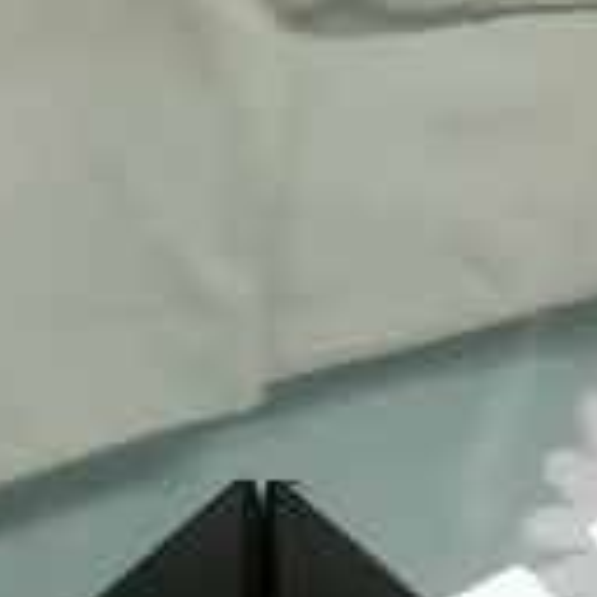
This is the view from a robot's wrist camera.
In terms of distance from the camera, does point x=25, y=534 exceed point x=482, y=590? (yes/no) no
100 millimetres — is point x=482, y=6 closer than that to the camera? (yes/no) no
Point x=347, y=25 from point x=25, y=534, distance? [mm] approximately 159 millimetres
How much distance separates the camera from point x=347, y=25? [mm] approximately 310 millimetres
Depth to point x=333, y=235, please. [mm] approximately 308 millimetres
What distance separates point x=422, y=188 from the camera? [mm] approximately 323 millimetres
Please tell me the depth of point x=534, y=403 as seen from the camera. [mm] approximately 345 millimetres
